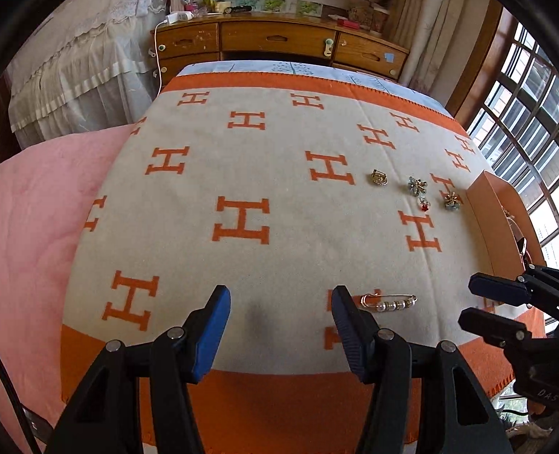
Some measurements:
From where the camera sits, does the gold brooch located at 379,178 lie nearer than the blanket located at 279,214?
no
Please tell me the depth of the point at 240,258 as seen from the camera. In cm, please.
16.6 cm
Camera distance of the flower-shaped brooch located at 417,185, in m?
0.208 m
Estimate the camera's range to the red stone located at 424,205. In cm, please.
20.5 cm
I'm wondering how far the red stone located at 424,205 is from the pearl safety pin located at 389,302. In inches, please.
4.8 in
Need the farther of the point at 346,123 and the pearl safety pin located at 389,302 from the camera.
the point at 346,123
